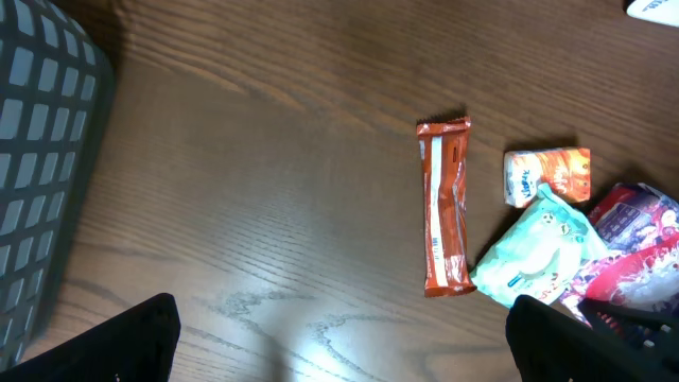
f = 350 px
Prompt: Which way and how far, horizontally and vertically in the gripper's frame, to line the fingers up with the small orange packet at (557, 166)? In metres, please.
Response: The sideways and vertical offset from the gripper's axis to the small orange packet at (557, 166) is 0.206 metres to the right and 0.049 metres down.

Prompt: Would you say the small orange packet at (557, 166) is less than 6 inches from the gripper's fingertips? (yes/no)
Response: No.

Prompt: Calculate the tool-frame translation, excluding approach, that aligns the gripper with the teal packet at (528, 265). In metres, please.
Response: To center the teal packet at (528, 265) on the tool axis, the gripper moves 0.180 metres to the right and 0.135 metres down.

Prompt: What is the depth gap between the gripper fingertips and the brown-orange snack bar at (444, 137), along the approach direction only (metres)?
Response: Close to 0.255 metres.

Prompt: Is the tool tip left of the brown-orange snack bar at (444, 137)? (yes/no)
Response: Yes.

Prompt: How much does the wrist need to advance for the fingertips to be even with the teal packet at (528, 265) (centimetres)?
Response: 19.3 centimetres from the fingertips.

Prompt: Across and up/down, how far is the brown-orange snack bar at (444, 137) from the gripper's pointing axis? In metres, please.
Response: It's 0.100 metres to the right and 0.028 metres down.

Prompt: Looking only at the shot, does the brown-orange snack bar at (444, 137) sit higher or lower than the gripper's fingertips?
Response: The brown-orange snack bar at (444, 137) is higher in the shot.

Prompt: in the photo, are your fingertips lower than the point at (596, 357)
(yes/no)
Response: No.

